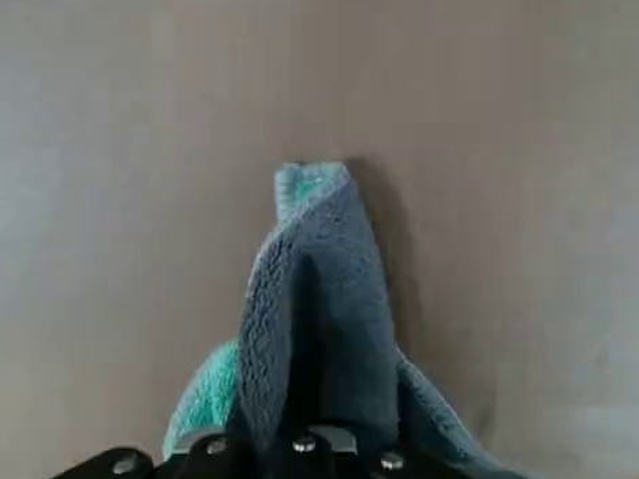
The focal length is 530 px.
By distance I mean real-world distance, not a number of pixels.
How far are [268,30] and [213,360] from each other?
90 millimetres

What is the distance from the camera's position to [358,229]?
13.7 centimetres

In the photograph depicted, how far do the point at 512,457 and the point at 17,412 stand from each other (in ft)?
0.522

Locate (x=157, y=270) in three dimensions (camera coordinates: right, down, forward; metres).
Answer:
(-0.048, 0.009, 0.156)

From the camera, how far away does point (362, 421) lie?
0.446 ft

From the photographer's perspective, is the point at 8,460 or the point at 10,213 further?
the point at 8,460

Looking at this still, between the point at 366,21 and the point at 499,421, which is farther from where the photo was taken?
the point at 499,421

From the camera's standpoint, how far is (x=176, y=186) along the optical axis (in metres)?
0.149

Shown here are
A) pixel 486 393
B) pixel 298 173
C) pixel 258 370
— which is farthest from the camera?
pixel 486 393

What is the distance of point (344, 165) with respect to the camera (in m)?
0.147

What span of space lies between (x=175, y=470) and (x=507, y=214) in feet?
0.350

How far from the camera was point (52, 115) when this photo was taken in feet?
0.473

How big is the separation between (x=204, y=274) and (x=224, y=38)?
6.7 centimetres

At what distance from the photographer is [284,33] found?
0.452 feet

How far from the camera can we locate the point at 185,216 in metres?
0.152

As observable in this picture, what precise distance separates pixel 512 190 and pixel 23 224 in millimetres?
141

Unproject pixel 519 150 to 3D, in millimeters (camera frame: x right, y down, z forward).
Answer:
(55, -25, 145)

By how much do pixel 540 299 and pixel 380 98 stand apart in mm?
75

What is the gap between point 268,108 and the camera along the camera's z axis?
143 mm

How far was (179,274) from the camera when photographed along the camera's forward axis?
0.513 feet

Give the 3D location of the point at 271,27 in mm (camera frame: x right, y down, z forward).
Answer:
(-13, -56, 137)

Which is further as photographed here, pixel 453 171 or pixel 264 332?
pixel 453 171

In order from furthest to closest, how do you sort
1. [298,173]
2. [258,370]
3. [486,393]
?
[486,393], [298,173], [258,370]
